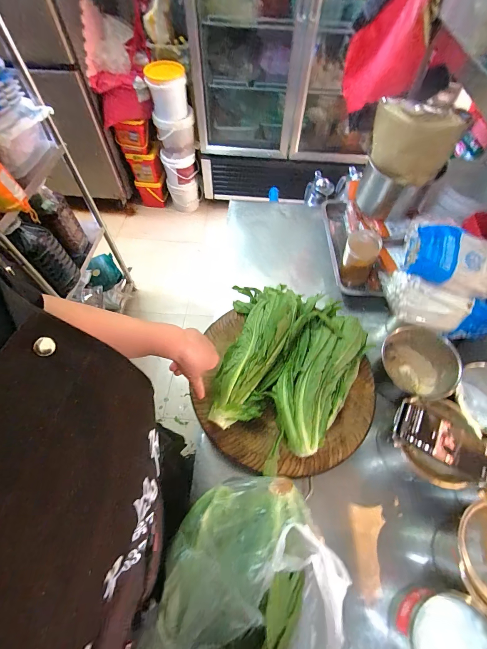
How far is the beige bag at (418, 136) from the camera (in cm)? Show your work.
Endpoints: (376, 111), (467, 128)
Actual size ≈ 20.9 cm
Size in the image = √((467 − 376)² + (128 − 111)²) = 93 px
Focal length ≈ 290 px
Depth = focal length × actual size / size in the image = 290 × 20.9 / 93 = 65.2 cm
